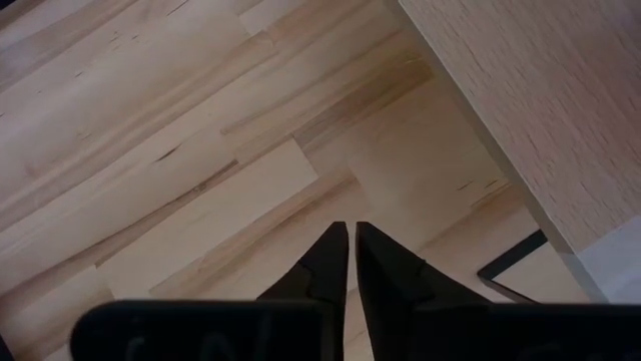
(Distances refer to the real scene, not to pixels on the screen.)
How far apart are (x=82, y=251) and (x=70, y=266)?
17 millimetres

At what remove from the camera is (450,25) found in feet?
0.437

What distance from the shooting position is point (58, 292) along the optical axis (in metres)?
0.281

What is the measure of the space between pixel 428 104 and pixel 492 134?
0.159m

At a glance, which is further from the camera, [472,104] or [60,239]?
[60,239]

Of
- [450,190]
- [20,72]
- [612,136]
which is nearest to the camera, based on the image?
[612,136]

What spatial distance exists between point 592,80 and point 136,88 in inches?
12.72

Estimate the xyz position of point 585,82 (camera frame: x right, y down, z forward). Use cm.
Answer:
(10.5, -4.0, 12.8)

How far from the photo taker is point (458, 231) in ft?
0.890

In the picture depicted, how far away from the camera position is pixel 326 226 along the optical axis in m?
0.276

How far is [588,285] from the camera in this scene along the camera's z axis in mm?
128

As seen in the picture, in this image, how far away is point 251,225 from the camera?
27.8cm

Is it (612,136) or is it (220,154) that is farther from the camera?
(220,154)

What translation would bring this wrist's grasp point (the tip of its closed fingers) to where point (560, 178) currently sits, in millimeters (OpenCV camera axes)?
(83, -21, 17)

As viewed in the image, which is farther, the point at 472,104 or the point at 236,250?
the point at 236,250

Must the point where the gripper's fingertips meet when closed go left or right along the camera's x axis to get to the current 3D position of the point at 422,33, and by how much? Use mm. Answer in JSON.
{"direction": "right", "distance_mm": 31}

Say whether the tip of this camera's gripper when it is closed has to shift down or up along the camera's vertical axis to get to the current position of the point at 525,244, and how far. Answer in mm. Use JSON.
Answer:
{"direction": "down", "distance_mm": 31}

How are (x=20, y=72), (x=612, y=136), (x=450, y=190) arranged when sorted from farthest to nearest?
(x=20, y=72) > (x=450, y=190) > (x=612, y=136)

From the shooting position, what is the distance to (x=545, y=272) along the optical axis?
0.267m

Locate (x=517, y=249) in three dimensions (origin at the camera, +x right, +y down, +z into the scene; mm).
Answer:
(162, 54, 268)

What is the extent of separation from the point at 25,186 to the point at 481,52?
37.2cm

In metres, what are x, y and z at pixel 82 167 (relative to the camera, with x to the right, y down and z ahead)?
(-0.215, -0.014, 0.288)

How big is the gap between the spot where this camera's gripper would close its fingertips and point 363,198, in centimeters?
16.8

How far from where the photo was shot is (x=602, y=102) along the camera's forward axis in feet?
0.418

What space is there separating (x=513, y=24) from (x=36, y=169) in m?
0.376

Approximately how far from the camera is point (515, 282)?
0.267 m

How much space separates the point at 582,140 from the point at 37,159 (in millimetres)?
396
